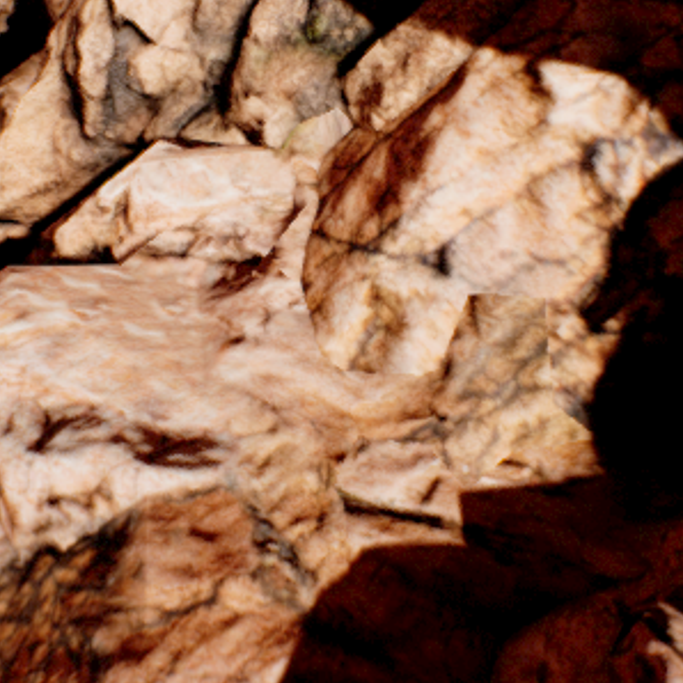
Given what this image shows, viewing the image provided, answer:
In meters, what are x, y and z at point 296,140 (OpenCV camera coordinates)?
(-0.45, -2.00, 7.00)

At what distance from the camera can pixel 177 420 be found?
4.86m

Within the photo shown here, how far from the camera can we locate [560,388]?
204 inches

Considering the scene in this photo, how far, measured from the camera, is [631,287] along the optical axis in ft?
17.5

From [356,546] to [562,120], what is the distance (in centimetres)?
342

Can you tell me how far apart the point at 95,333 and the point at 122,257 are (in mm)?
1650

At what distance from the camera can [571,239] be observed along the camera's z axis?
5.46 metres

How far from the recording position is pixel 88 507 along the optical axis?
4423 mm

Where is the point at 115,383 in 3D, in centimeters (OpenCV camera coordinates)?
(-150, 25, 493)

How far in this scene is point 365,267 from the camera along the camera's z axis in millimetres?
5664

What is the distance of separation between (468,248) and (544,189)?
0.73 meters

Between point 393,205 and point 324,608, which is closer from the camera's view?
point 324,608

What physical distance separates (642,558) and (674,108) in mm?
3200

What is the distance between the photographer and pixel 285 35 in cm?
676

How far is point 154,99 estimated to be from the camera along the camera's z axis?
7.36 metres

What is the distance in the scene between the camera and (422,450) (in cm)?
496

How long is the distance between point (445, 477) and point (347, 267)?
1833 mm

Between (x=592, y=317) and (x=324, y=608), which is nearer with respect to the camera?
(x=324, y=608)

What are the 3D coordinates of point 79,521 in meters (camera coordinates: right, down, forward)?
(-1.51, 0.99, 4.40)

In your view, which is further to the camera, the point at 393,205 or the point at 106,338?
the point at 393,205

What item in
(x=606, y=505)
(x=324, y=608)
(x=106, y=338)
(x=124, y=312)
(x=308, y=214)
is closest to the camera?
(x=324, y=608)

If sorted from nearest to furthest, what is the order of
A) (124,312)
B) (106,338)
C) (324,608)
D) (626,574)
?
1. (324,608)
2. (626,574)
3. (106,338)
4. (124,312)

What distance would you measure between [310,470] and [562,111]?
3275 mm
